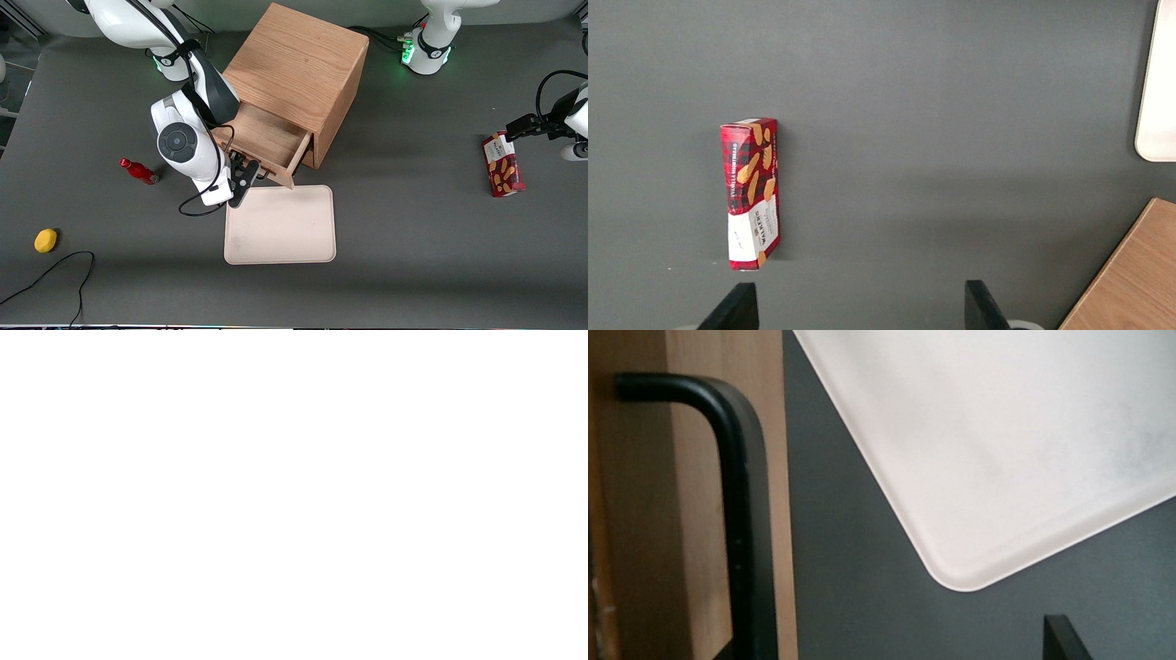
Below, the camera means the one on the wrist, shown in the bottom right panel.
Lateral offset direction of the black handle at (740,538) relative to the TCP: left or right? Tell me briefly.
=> The answer is left.
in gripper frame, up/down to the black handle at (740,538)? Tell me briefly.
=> Shift 42 millimetres up to line up.
